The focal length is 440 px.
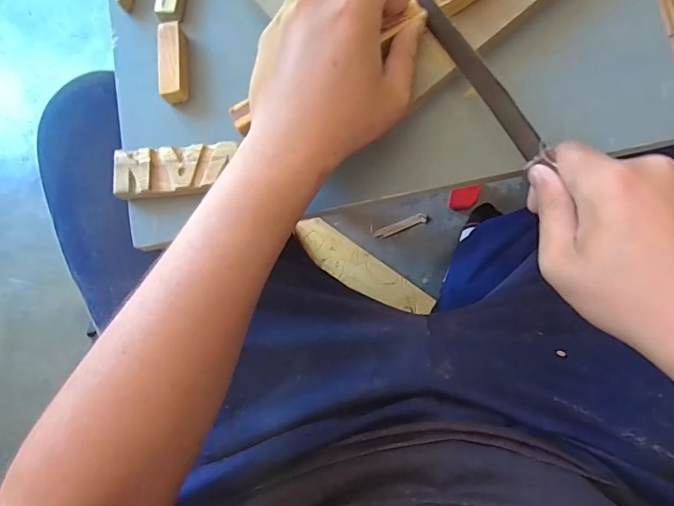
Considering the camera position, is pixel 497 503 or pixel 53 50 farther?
pixel 53 50

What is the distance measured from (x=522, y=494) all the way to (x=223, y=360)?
0.202m

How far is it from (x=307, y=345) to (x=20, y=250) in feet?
2.560

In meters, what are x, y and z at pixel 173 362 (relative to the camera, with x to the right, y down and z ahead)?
(-0.084, 0.056, 0.223)

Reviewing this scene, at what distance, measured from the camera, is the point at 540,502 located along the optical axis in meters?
0.271

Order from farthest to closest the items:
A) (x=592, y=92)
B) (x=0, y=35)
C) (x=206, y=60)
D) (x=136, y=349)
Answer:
(x=0, y=35) > (x=206, y=60) > (x=592, y=92) > (x=136, y=349)

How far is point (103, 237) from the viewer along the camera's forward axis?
0.347 m

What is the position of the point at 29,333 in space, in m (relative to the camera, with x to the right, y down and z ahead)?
(-0.594, 0.156, 0.842)

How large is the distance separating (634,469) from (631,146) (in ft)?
0.775

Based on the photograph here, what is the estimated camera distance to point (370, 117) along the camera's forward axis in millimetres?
252

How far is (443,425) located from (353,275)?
0.458 m

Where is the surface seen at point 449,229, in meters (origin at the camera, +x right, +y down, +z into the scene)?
(0.197, -0.041, 0.764)

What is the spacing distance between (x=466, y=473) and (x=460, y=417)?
1.74 inches

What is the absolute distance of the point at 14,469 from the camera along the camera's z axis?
216 mm

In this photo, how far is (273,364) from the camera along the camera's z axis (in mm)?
356

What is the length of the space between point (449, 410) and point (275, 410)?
5.20 inches

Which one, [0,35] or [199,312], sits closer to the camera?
[199,312]

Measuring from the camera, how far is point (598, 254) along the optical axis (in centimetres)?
21.3

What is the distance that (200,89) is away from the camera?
13.17 inches

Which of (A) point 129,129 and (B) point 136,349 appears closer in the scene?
(B) point 136,349

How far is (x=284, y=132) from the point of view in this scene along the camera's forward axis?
0.238 meters

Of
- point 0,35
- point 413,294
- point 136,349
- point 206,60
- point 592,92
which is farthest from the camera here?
point 0,35

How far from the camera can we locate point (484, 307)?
38.1 centimetres
